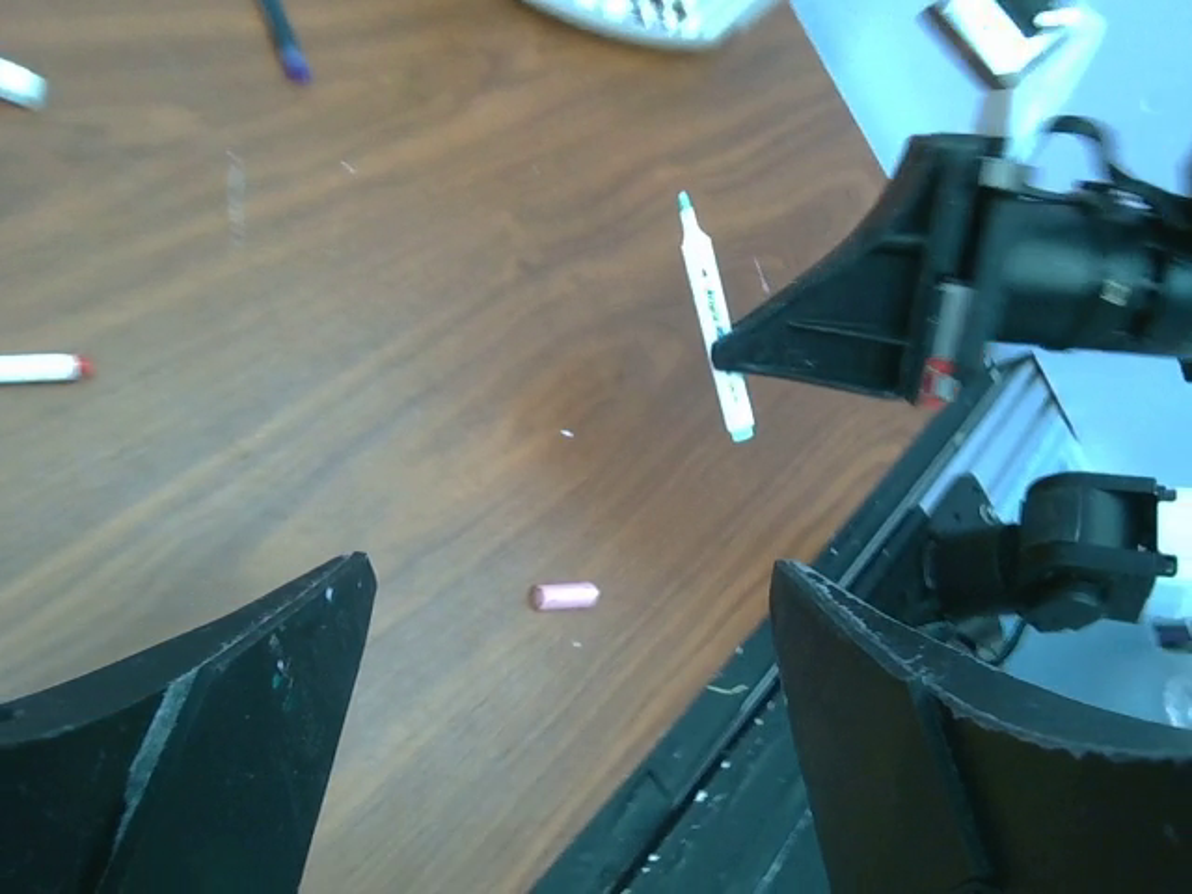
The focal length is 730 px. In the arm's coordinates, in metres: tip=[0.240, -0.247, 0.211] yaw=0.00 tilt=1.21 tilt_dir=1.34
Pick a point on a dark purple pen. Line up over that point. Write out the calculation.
Dark purple pen: at (295, 66)
Going straight down, the gripper lands at: (340, 628)
Error right in the picture ≈ -0.052 m
Error up in the picture ≈ 0.265 m
Picture right, in the arm's axes = (cos(yaw), sin(yaw)) = (cos(0.00), sin(0.00)) = (1.000, 0.000)
Picture up, in the arm's axes = (-sin(yaw), cos(yaw)) = (0.000, 1.000)
Move = error right × picture right + error up × picture up = -0.052 × (1.000, 0.000) + 0.265 × (0.000, 1.000) = (-0.052, 0.265) m
Target = tip + move = (0.240, -0.247) + (-0.052, 0.265) = (0.188, 0.018) m
Distance to move = √((-0.052)² + 0.265²) = 0.270 m
Lined up before moving (within 0.02 m)? 0.270 ≥ 0.02, so no
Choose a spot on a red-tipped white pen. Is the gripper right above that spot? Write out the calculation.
Red-tipped white pen: at (19, 367)
Going straight down, the gripper lands at: (340, 628)
Error right in the picture ≈ -0.126 m
Error up in the picture ≈ 0.088 m
Picture right, in the arm's axes = (cos(yaw), sin(yaw)) = (cos(0.00), sin(0.00)) = (1.000, 0.000)
Picture up, in the arm's axes = (-sin(yaw), cos(yaw)) = (0.000, 1.000)
Move = error right × picture right + error up × picture up = -0.126 × (1.000, 0.000) + 0.088 × (0.000, 1.000) = (-0.126, 0.088) m
Target = tip + move = (0.240, -0.247) + (-0.126, 0.088) = (0.114, -0.159) m
Distance to move = √((-0.126)² + 0.088²) = 0.154 m
Lined up (within 0.02 m)? 0.154 ≥ 0.02, so no
